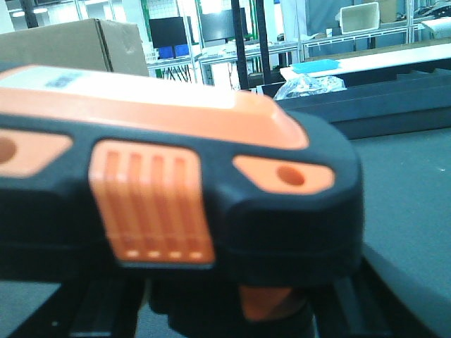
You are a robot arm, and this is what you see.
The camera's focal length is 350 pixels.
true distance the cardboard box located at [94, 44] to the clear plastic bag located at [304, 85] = 94 centimeters.
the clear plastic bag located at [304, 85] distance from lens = 144 centimeters.
